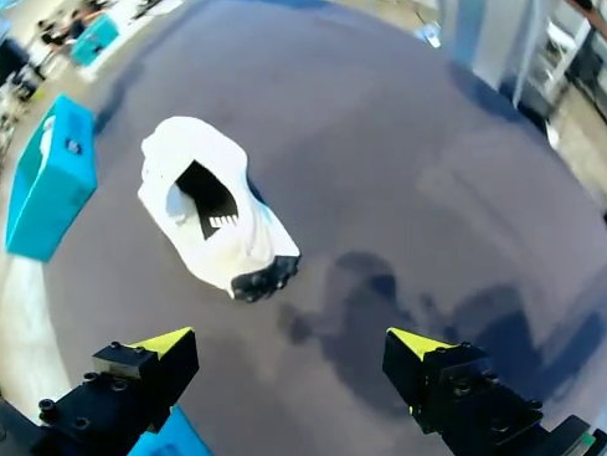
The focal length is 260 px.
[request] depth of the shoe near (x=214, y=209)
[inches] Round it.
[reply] 11
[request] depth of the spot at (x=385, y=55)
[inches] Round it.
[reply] 13
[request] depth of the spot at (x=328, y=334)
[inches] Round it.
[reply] 10
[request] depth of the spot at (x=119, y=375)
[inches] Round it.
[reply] 2
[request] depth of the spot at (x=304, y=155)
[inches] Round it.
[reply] 13
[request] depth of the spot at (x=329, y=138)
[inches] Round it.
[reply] 12
